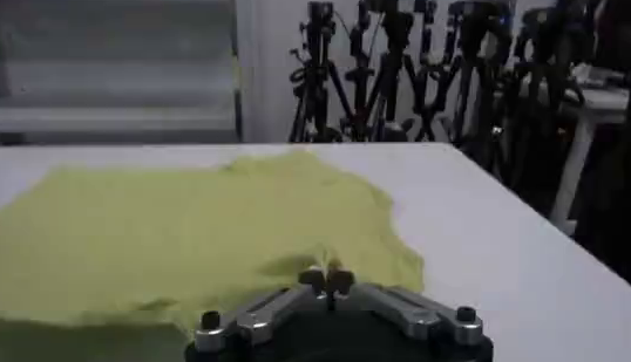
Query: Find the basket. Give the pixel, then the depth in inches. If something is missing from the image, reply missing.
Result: missing
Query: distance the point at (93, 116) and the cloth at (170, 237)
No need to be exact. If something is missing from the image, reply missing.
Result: 37 in
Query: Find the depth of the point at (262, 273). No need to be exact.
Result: 15 in
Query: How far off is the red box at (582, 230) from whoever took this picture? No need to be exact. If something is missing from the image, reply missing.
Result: missing
